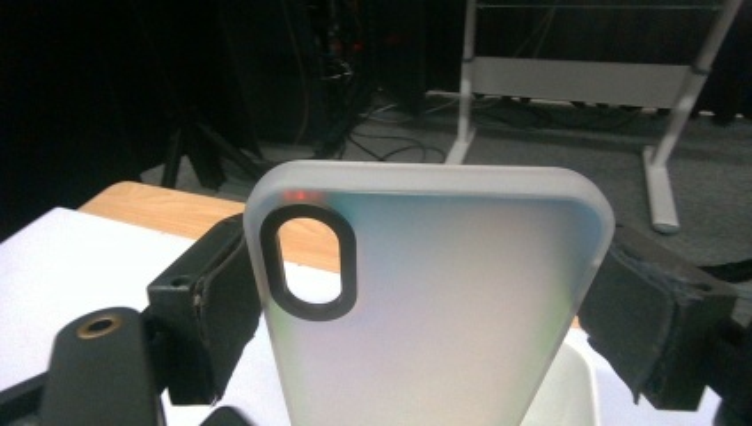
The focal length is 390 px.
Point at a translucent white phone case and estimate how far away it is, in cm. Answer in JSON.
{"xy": [426, 300], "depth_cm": 7.6}
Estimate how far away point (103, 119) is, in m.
1.256
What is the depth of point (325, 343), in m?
0.082
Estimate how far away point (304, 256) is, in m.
0.463
